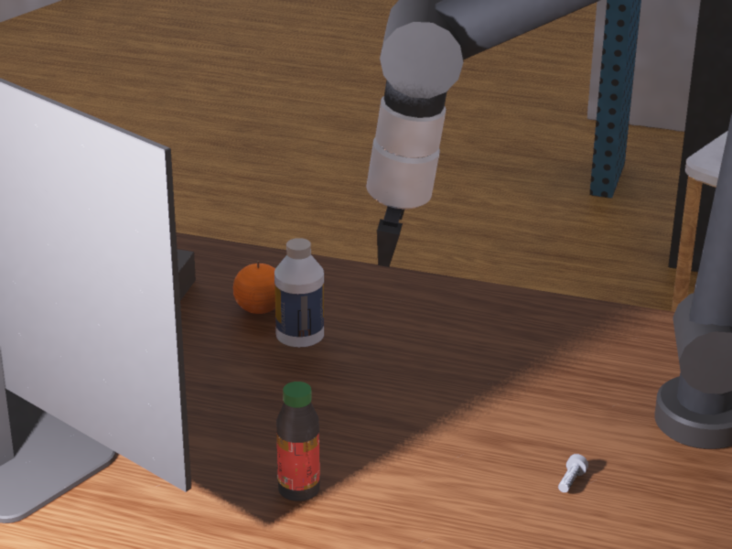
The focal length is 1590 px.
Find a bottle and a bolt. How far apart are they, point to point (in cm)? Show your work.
Bottle: pixel (297, 444), depth ≈ 169.7 cm
Bolt: pixel (574, 470), depth ≈ 176.1 cm
Difference in the image plane ≈ 30.5 cm
Depth difference = 176.1 − 169.7 = 6.4 cm
Total distance = √(difference in the image plane² + depth difference²) = √(30.5² + 6.4²) = 31.2 cm
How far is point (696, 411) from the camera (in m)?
1.82
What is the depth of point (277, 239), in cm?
372.1
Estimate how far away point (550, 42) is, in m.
4.76
